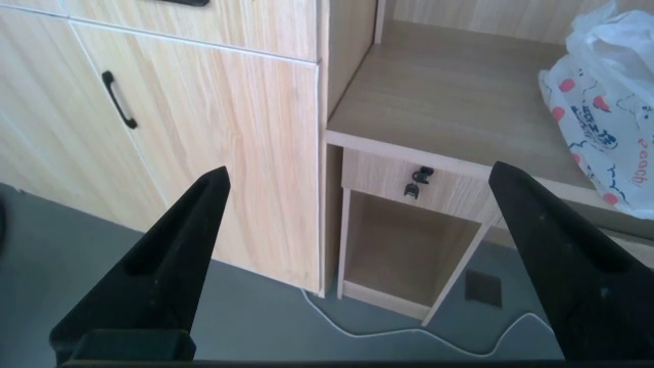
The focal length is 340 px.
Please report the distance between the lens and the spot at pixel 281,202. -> 75.1 cm
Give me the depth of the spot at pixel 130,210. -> 103.7 cm
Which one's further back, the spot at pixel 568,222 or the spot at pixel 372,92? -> The spot at pixel 372,92
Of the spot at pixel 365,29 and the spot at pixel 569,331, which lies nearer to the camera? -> The spot at pixel 569,331
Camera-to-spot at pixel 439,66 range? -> 70.6 cm
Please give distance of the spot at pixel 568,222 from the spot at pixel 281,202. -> 67.9 cm
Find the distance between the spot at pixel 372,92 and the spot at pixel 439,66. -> 18.0 cm
